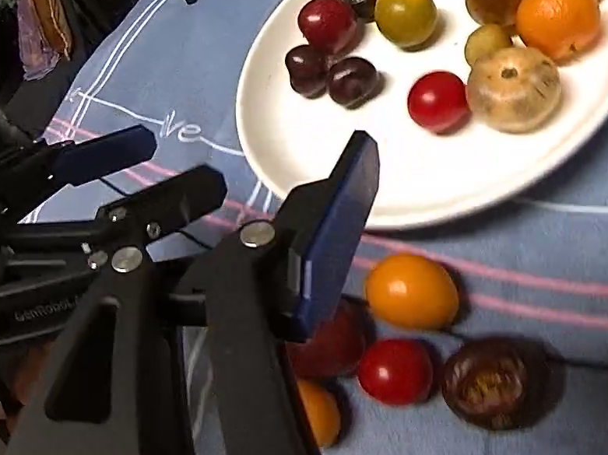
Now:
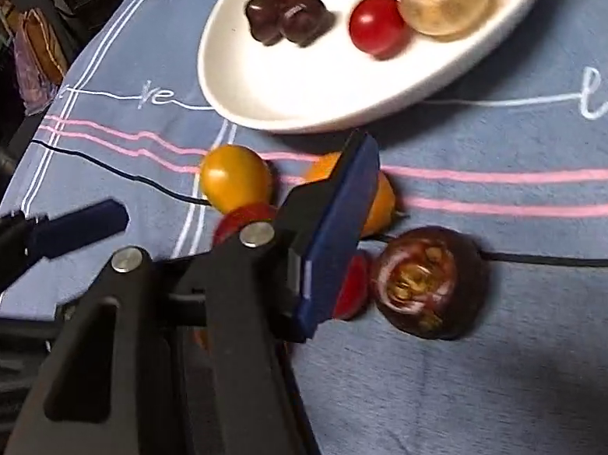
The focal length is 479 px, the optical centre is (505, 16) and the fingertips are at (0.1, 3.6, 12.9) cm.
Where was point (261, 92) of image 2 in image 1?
[301, 154]
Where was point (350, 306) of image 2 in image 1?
[418, 394]
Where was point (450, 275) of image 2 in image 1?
[520, 381]
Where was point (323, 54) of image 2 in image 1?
[373, 120]
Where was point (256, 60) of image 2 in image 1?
[294, 111]
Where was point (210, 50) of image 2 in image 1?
[246, 98]
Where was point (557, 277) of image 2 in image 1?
out of view
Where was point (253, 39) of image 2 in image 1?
[292, 90]
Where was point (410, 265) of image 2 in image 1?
[485, 373]
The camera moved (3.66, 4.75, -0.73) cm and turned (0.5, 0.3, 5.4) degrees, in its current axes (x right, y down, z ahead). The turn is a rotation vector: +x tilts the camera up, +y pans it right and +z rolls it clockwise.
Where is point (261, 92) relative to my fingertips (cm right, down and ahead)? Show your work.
Match in image 1: (301, 154)
Lens distortion: too large to triangulate
Estimated depth: about 25.8 cm
Right of the camera: about -14.6 cm
Down from the camera: about 4.5 cm
Offset = (right, down, depth) - fingertips = (-14.6, 4.5, 25.8) - (0.1, 3.6, 12.9) = (-14.7, 0.9, 12.9) cm
Is that point where the fingertips would close? no
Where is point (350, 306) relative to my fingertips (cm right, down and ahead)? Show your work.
Match in image 1: (418, 394)
Lens distortion: too large to triangulate
Estimated depth: about 15.0 cm
Right of the camera: about -5.8 cm
Down from the camera: about 11.0 cm
Offset = (right, down, depth) - fingertips = (-5.8, 11.0, 15.0) - (0.1, 3.6, 12.9) = (-5.9, 7.4, 2.1) cm
Is that point where the fingertips would close? no
